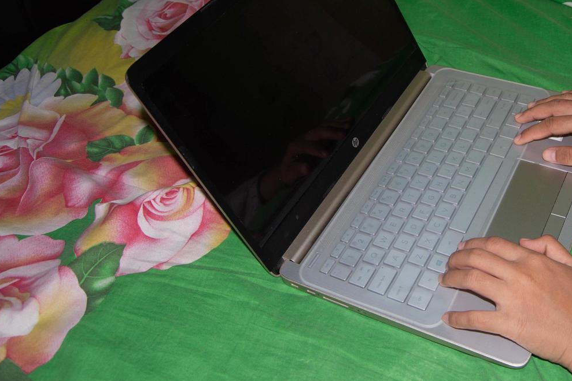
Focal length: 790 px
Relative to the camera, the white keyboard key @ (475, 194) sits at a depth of 68.0 centimetres.
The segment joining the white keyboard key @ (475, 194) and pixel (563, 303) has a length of 13.1 centimetres.
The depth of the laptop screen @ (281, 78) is 66.0 centimetres.
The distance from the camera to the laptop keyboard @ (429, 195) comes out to 68.2 centimetres.
